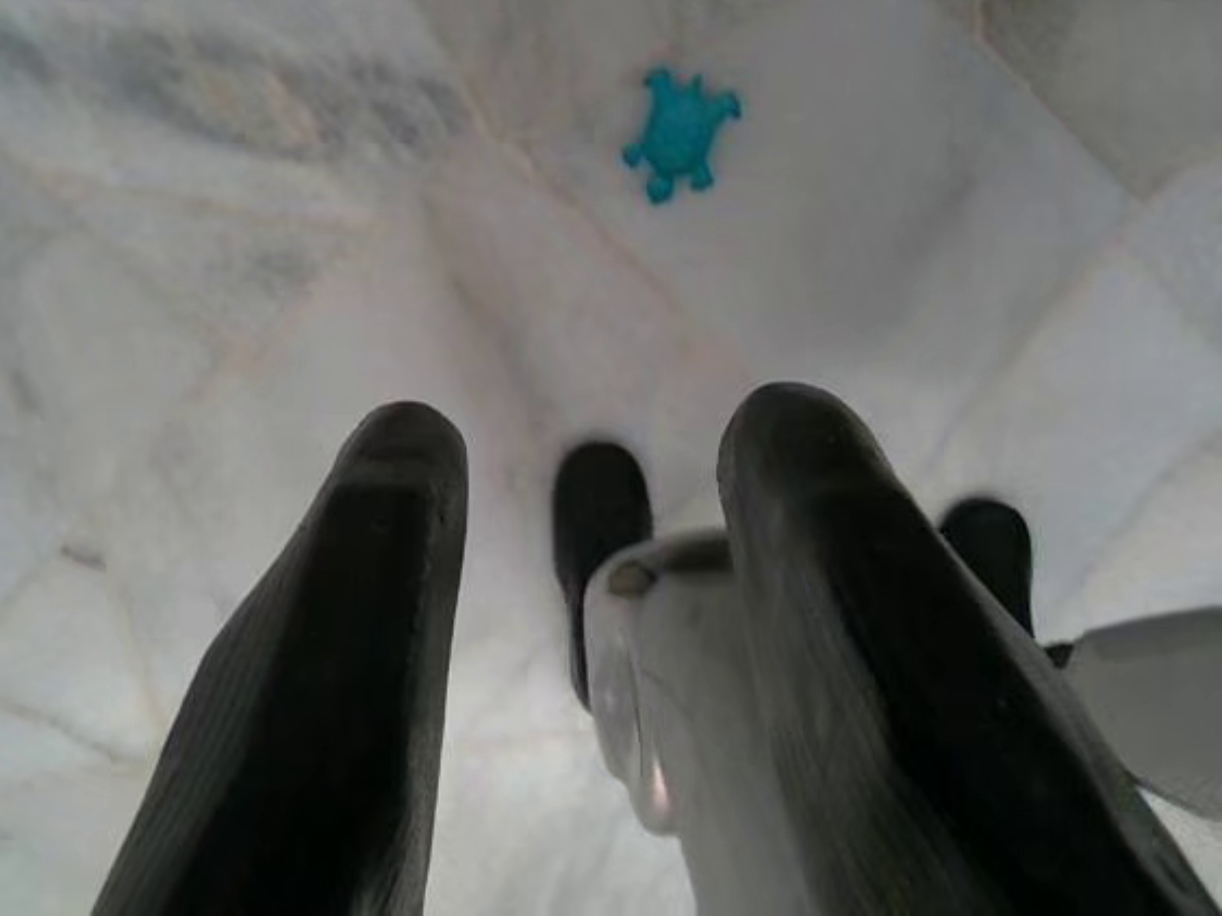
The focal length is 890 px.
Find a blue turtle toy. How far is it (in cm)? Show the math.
Location: (680, 129)
Edges: (660, 202), (699, 77)
Size in the image = √((699 − 660)² + (202 − 77)²) = 131 px
Real size ≈ 9.1 cm
Distance = focal length × real size / size in the image = 890 × 9.1 / 131 = 61.8 cm
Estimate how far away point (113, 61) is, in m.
0.640
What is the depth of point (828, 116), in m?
0.640
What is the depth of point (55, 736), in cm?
65.5
